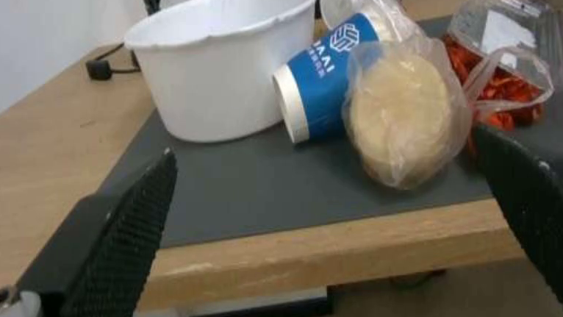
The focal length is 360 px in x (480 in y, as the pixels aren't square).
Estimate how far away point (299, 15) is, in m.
0.365
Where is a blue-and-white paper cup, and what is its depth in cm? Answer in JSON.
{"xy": [320, 76], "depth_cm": 32.6}
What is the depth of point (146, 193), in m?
0.100
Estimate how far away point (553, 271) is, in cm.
8.6
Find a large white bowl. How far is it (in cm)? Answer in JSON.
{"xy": [225, 57], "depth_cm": 33.7}
